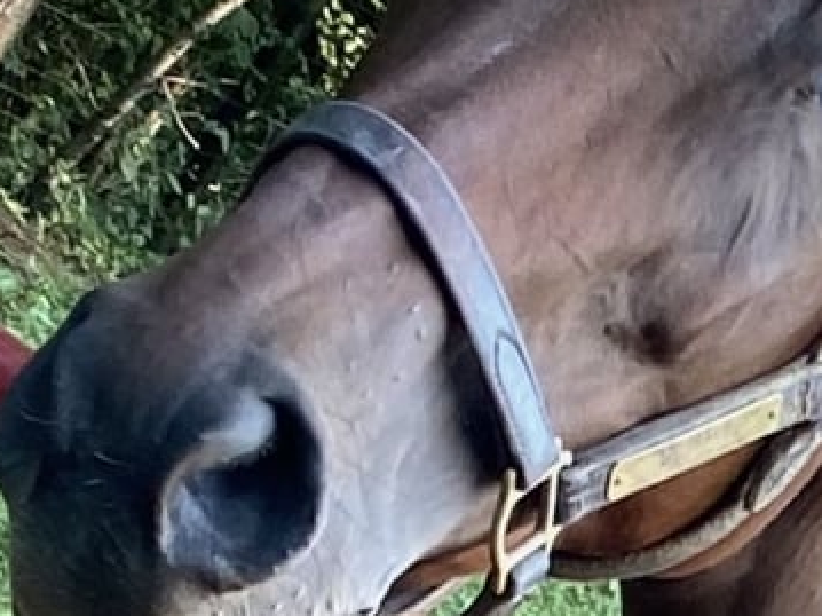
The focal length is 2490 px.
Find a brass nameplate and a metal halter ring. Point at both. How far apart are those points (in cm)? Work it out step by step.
Brass nameplate: at (694, 447), depth ≈ 115.6 cm
Metal halter ring: at (536, 534), depth ≈ 112.8 cm
Difference in the image plane ≈ 8.1 cm
Depth difference = 115.6 - 112.8 = 2.8 cm
Straight-line distance = √(difference in the image plane² + depth difference²) = √(8.1² + 2.8²) = 8.6 cm
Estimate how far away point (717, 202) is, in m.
1.139
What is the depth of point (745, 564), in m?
1.266
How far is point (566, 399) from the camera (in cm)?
112.7
